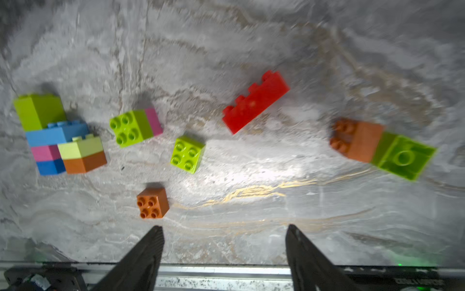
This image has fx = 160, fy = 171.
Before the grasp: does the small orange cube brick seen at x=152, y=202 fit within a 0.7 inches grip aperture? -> No
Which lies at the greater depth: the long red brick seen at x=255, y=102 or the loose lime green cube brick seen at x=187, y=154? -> The loose lime green cube brick
